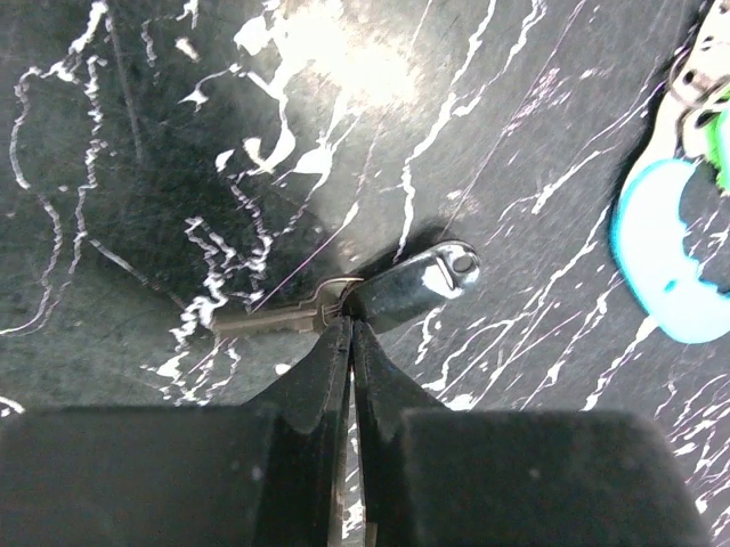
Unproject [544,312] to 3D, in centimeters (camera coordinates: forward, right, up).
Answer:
(17.9, 7.6, -1.4)

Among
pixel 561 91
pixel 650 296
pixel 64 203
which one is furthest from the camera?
pixel 650 296

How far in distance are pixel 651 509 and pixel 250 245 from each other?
0.117 metres

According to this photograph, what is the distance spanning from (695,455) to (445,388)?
0.217 meters

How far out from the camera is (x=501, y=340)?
180mm

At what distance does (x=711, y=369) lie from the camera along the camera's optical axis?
23.6cm

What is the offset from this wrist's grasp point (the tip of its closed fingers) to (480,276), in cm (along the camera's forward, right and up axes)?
(1.1, 4.6, 1.8)

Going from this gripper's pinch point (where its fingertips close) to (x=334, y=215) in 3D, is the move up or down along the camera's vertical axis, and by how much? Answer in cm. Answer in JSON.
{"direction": "up", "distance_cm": 3.6}

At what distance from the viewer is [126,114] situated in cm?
10.6

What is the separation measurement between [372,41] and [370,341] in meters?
0.077

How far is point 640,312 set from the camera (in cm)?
19.6

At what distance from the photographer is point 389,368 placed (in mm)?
100

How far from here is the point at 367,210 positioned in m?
0.136

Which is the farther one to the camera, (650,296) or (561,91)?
(650,296)

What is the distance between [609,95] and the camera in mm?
138

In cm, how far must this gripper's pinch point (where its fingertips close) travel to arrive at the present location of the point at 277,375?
3.2

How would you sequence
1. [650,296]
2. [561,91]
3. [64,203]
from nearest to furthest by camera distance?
[64,203] < [561,91] < [650,296]

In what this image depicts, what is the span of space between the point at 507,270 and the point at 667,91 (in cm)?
7.5

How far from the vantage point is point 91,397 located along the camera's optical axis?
0.470ft

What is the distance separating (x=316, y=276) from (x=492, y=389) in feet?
0.334

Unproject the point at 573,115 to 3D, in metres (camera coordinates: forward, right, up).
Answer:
(0.138, 0.067, 0.050)

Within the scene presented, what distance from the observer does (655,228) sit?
16.6cm

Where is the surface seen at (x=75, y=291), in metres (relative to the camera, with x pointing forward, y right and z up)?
(0.124, -0.079, -0.004)

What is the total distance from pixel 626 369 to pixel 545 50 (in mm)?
162

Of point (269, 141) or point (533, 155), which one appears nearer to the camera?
point (269, 141)

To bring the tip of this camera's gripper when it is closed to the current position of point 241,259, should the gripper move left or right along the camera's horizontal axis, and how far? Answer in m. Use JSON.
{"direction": "left", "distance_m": 0.032}

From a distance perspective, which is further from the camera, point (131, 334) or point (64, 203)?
point (131, 334)
